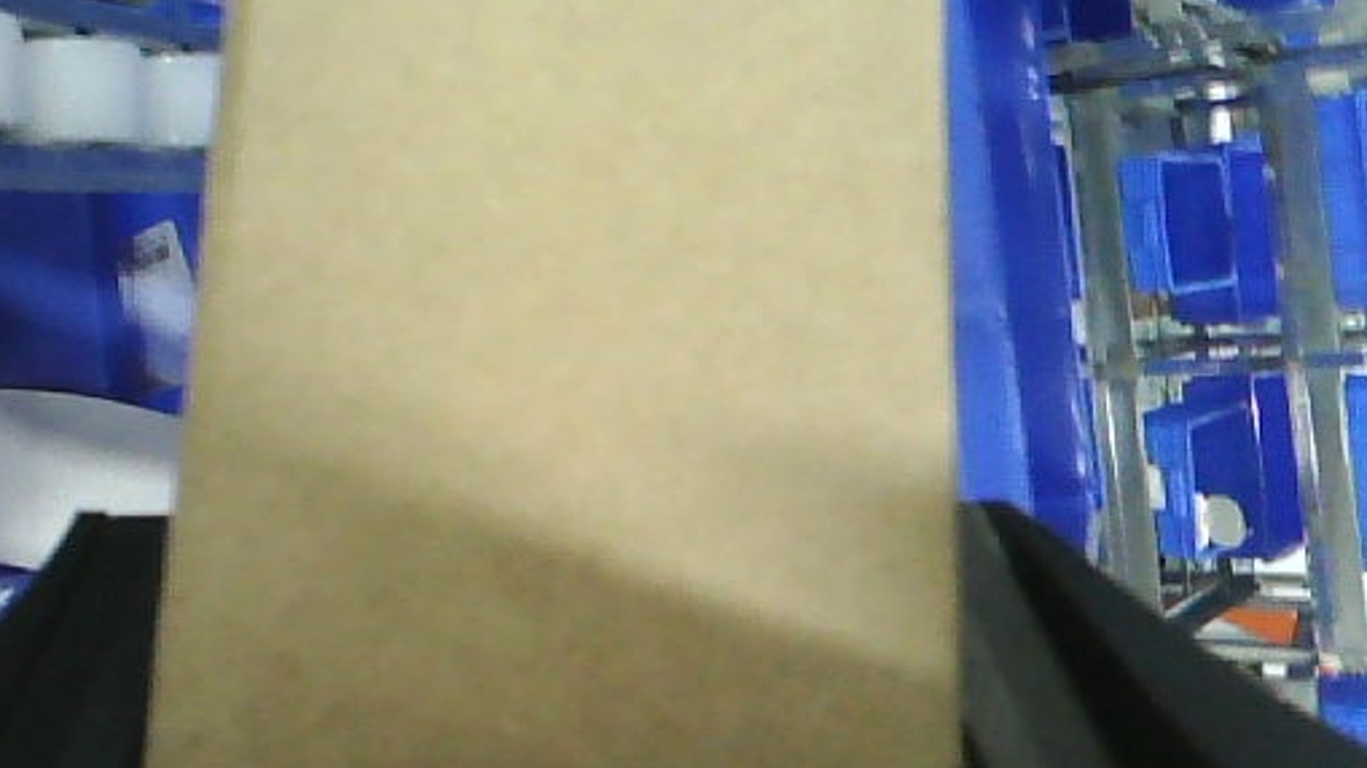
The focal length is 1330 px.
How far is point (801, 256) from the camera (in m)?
0.091
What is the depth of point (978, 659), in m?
0.092
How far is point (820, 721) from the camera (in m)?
0.085
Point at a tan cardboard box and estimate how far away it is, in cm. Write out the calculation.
Position in the image: (570, 173)
Endpoints: (205, 279), (949, 279)
Size in pixels = 949 - 205 = 744 px
Actual size ≈ 5.1 cm
Depth = focal length × actual size / size in pixels = 1330 × 5.1 / 744 = 9.1 cm
